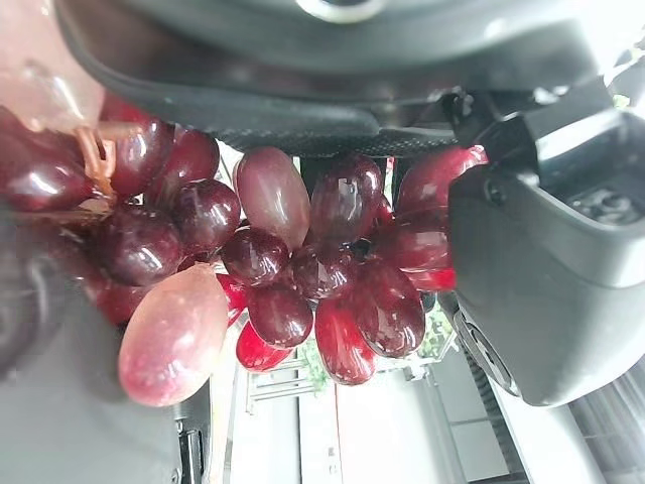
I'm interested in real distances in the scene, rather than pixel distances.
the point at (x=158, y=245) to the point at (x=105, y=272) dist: 2.2 centimeters.
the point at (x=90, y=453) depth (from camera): 8.1 centimeters.
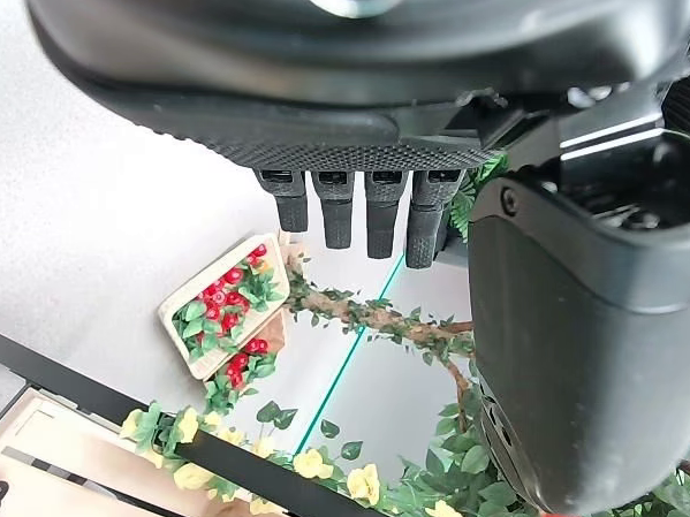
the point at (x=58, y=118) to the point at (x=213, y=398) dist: 84.7 centimeters.
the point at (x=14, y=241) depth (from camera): 60.6 centimeters.
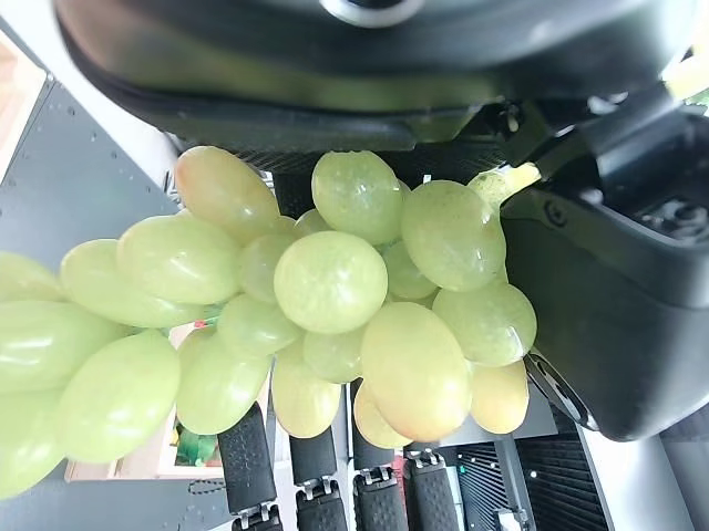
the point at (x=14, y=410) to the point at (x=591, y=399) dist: 13.3 centimeters.
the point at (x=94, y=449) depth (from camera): 8.2 centimeters.
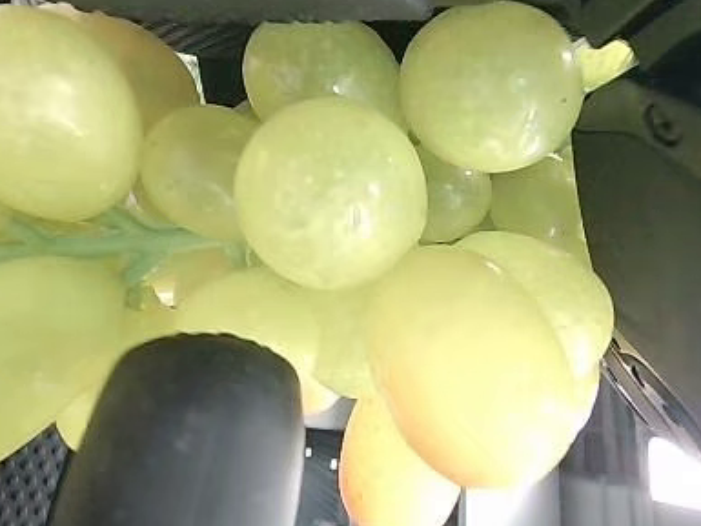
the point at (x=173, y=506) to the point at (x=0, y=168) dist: 5.5 centimeters.
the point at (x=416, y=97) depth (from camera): 8.1 centimeters.
